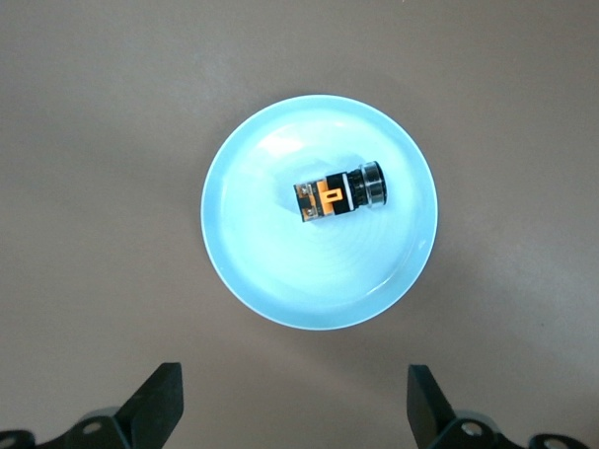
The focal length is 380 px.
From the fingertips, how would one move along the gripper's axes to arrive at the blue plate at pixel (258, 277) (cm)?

4.1 to the left, then 1.8 up, then 15.9 forward

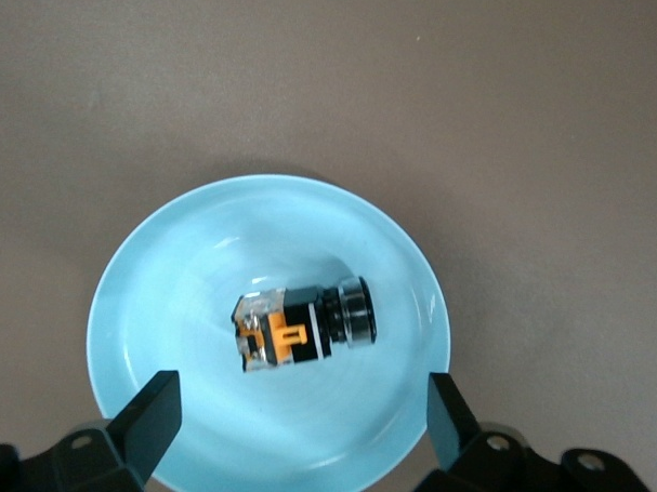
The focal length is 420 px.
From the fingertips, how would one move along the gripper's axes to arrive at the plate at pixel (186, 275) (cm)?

6.6 to the left, then 3.7 up, then 6.1 forward

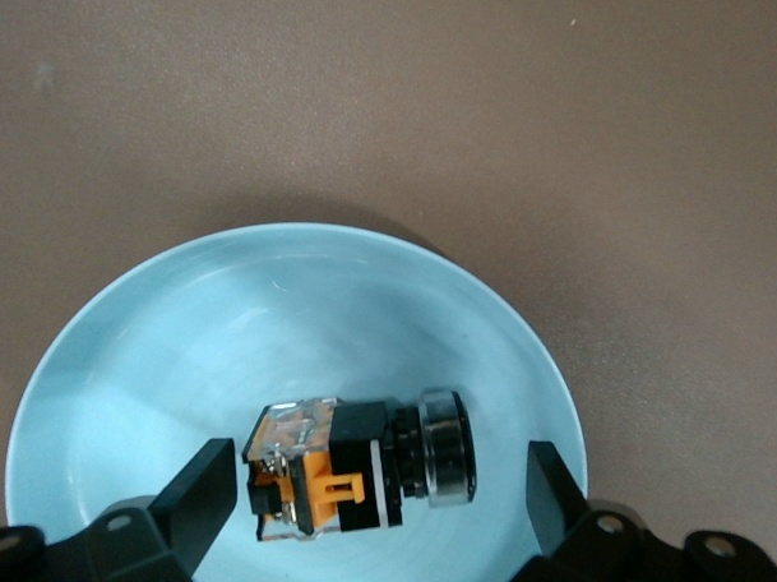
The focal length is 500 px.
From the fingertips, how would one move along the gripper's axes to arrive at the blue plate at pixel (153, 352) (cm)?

7.5 to the left, then 3.8 up, then 0.2 forward

